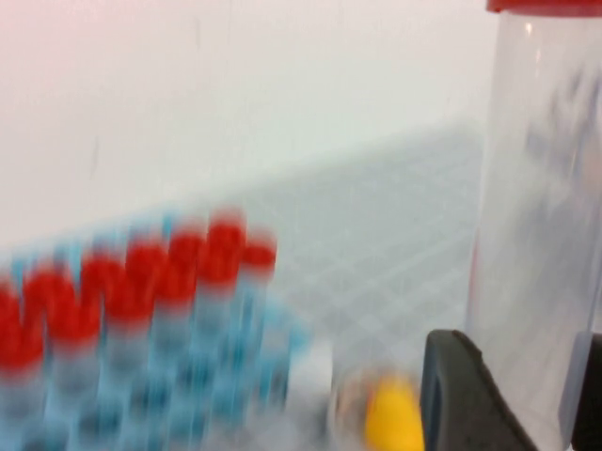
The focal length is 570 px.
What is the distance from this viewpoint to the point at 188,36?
0.57 m

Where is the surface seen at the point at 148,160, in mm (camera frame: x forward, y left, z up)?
(614, 166, 76)

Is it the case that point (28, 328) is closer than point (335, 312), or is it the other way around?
point (28, 328)

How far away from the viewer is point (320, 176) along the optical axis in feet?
2.75

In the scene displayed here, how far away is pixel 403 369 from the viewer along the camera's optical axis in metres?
0.50

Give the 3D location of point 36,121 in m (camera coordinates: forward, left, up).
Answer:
(0.512, 0.237, 0.097)

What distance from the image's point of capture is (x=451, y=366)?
9.6 centimetres

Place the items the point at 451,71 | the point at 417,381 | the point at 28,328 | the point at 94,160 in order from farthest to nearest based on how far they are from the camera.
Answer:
1. the point at 451,71
2. the point at 94,160
3. the point at 417,381
4. the point at 28,328

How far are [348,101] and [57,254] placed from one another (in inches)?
16.98

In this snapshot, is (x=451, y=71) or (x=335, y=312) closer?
(x=335, y=312)

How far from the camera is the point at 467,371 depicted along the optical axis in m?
0.09

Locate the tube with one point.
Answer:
(538,216)

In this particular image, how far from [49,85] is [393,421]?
399mm

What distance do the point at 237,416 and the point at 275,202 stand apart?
36.8cm

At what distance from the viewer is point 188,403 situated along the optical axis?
36.8cm

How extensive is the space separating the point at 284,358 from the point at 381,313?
18.0 cm

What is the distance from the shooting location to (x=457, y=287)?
0.63 m

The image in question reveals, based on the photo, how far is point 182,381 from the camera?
38.4cm
